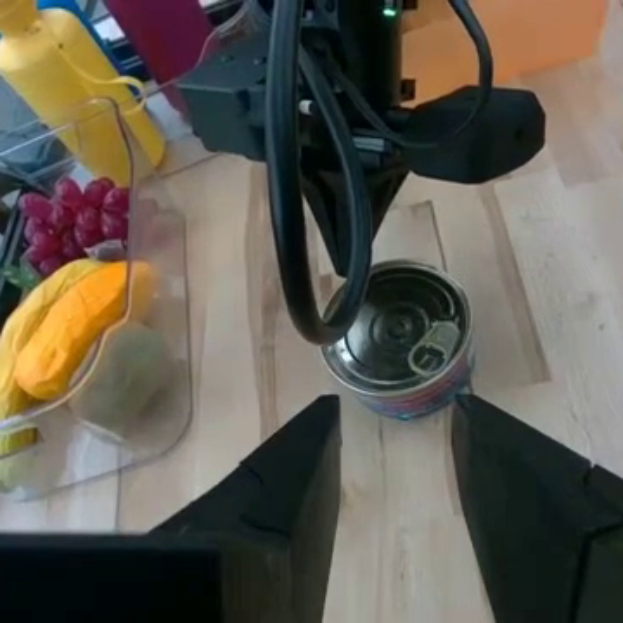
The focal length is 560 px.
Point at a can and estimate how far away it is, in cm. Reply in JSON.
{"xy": [398, 338], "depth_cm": 29.6}
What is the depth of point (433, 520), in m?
0.290
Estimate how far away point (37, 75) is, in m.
0.411
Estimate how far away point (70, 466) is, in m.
0.372
